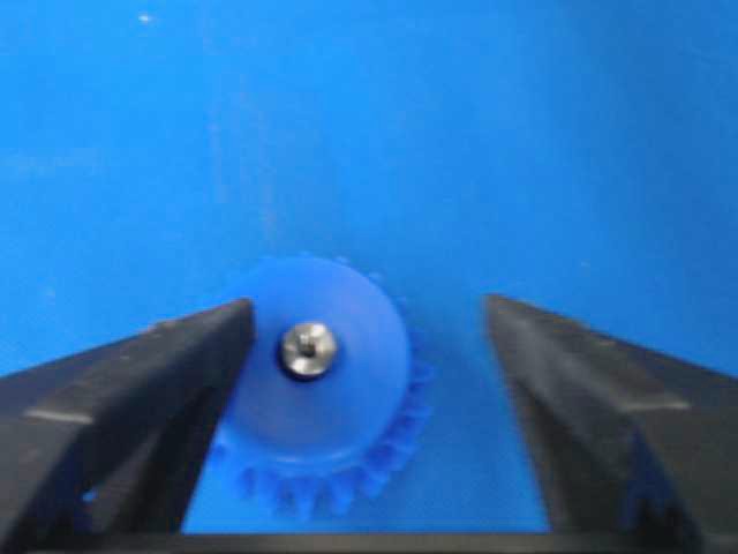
Please compute the straight-line distance between the small gear near column 333, row 403 and the shaft near column 308, row 350. Measure in inches. Tell me briefly.
Answer:
The distance is about 0.5in.
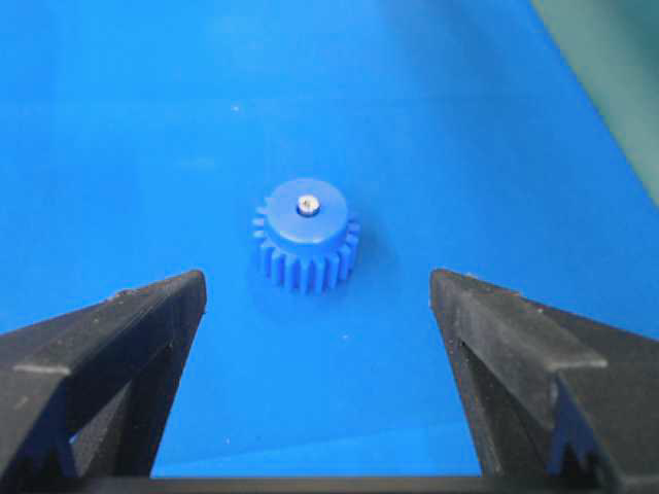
Please compute the straight-line distance between the point at column 328, row 386 and the point at column 608, row 220. Measure in inches. Tell me briefly.
Answer:
The distance is about 9.2in.
